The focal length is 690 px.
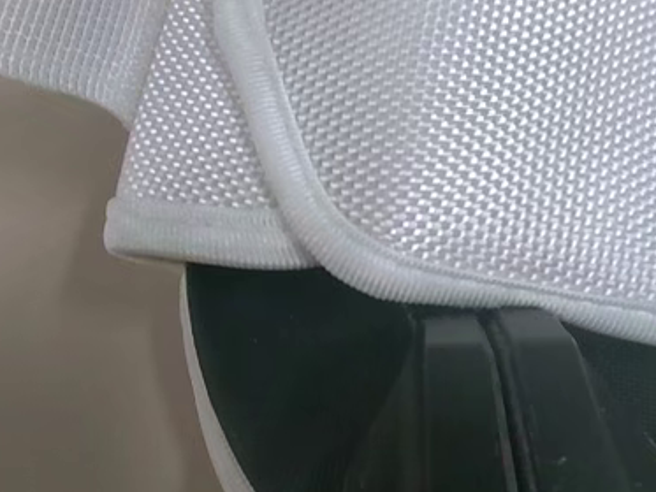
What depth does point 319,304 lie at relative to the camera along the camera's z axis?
0.325 feet

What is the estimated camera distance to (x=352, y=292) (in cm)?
9.8

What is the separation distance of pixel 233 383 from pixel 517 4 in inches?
2.72

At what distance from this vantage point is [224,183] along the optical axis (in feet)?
0.331

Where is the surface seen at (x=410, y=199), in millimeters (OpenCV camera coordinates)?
(11, -6, 93)

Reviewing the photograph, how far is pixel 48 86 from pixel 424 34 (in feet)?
0.174

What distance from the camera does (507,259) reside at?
0.297 feet

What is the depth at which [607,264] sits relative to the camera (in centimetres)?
9.2

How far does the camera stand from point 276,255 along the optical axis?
0.099 m

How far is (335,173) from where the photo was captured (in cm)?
9.7

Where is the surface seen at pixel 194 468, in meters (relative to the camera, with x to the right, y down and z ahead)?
(-0.019, 0.032, 0.101)

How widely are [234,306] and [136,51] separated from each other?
4.0 cm

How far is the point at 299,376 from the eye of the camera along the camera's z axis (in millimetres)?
96

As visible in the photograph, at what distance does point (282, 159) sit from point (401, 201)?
0.059ft

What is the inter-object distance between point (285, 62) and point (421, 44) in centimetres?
1.9

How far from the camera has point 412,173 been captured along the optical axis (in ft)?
0.310

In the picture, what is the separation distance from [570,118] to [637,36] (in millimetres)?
18

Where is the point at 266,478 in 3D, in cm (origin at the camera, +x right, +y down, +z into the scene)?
(-0.8, 3.1, 9.3)
